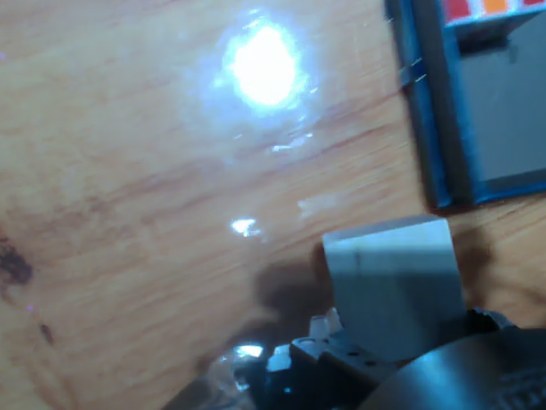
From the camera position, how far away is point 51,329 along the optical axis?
0.301 m

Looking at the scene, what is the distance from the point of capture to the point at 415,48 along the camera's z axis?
263mm

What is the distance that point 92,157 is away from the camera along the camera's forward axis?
0.973 feet

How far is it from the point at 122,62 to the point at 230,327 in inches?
6.34

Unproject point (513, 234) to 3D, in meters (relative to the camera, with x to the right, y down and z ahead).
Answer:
(0.145, 0.018, 0.302)

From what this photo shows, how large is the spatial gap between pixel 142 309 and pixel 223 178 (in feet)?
0.288

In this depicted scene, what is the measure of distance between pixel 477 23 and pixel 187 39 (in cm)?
15.4

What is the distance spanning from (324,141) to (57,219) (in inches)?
6.14

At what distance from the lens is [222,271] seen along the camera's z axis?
0.301m

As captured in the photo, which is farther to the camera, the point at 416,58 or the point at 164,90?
the point at 164,90

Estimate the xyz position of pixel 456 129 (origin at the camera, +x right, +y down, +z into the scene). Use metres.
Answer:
(0.085, -0.035, 0.232)

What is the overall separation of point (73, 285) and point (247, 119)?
5.32 inches

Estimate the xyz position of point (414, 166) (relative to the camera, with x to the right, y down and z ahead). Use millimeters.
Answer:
(84, -23, 299)

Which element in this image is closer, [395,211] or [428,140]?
[428,140]

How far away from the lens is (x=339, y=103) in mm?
297

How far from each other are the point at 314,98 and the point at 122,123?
109mm

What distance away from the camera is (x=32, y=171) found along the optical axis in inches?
11.67

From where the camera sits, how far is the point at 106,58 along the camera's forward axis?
294 millimetres

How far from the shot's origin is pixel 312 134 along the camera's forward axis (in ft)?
0.977

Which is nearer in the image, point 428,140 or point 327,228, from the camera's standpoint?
point 428,140

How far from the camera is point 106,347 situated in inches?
11.88
